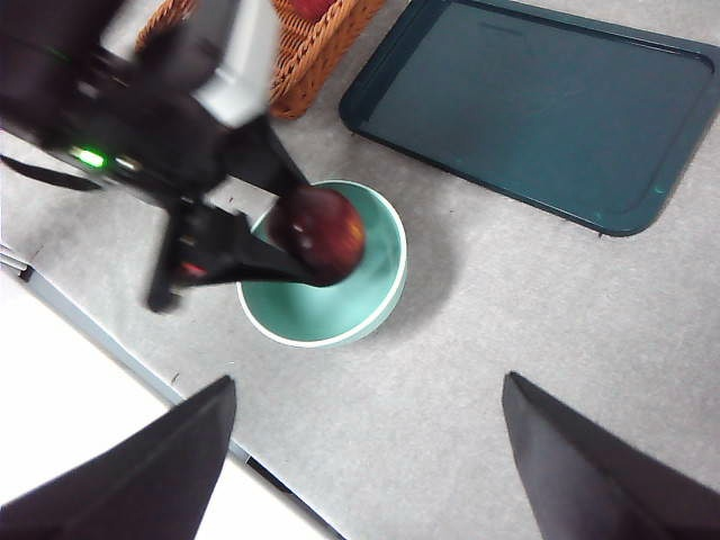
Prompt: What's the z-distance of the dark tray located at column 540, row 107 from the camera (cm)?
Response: 39.1

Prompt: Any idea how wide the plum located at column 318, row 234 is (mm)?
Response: 58

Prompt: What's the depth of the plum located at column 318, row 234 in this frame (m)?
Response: 0.285

